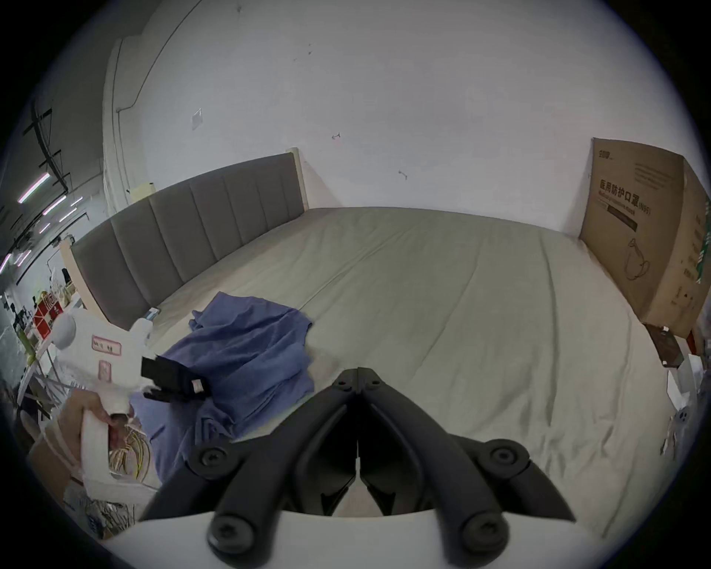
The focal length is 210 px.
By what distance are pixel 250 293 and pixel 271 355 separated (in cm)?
23.8

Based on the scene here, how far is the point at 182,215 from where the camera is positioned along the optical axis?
55.5 centimetres

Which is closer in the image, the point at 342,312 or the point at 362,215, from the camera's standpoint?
the point at 342,312

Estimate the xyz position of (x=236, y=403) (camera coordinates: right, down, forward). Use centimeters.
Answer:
(-18.0, 17.9, 25.2)

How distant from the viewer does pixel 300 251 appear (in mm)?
668

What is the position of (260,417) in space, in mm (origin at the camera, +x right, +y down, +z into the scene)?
(-132, 185, 237)

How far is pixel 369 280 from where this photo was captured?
0.48 metres

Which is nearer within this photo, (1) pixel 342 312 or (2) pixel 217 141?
(1) pixel 342 312

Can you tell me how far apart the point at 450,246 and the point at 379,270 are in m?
0.24

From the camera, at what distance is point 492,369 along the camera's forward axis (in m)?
0.25

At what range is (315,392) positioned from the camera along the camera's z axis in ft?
0.88

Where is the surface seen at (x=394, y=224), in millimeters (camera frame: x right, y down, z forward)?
(150, -229, 771)

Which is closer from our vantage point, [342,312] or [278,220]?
[342,312]

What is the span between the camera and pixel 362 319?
0.38 meters

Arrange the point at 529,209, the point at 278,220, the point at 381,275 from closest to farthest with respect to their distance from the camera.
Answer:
the point at 381,275
the point at 529,209
the point at 278,220

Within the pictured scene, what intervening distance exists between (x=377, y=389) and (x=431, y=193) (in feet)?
3.25

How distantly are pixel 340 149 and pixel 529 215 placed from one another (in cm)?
97.2

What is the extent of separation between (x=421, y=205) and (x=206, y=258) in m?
0.97

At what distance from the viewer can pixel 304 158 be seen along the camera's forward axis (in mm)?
1036

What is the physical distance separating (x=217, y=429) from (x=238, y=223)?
31.89 inches

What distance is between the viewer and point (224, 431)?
0.20m

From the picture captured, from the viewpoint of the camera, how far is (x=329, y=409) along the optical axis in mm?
72

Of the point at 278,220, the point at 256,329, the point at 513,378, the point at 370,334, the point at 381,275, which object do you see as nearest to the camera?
the point at 513,378
